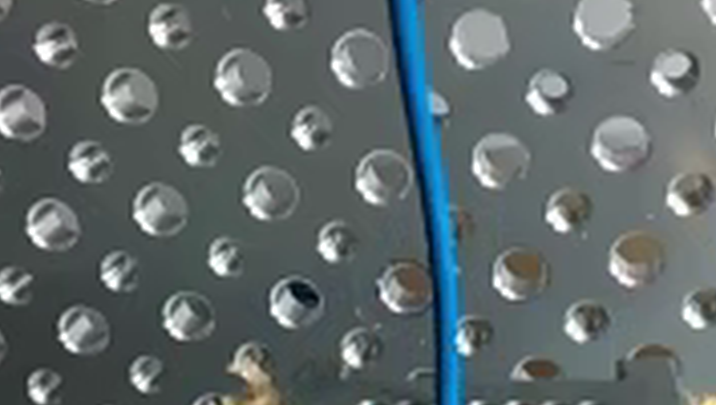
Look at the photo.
how far away is the surface at [564, 228] from the camera in this shot
=> It's roughly 202 mm from the lens.
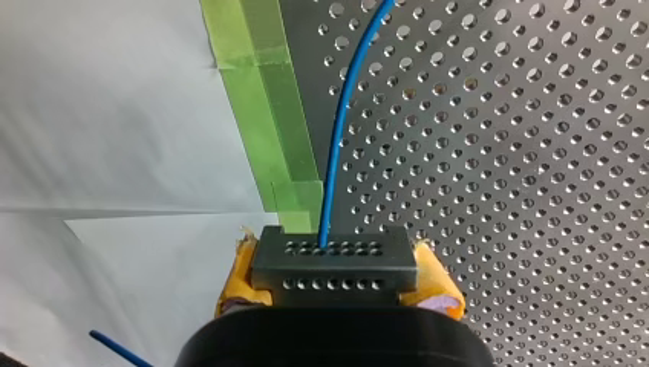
how far away is the surface at [339, 17] from the camera in this shot
=> It's roughly 292 mm from the lens.
